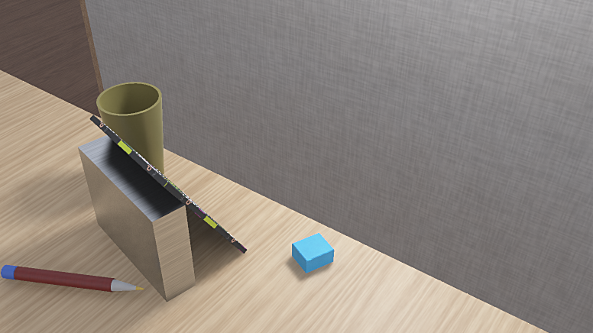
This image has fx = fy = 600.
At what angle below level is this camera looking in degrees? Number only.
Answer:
38
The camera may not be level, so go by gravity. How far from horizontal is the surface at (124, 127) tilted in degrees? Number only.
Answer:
84
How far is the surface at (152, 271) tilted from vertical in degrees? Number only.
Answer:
0
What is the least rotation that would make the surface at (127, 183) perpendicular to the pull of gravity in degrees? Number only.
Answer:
0
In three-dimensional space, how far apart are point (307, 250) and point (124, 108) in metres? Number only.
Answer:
0.26
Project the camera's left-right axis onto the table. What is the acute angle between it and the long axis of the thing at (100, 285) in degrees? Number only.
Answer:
8
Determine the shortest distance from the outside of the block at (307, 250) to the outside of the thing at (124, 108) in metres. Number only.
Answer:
0.19
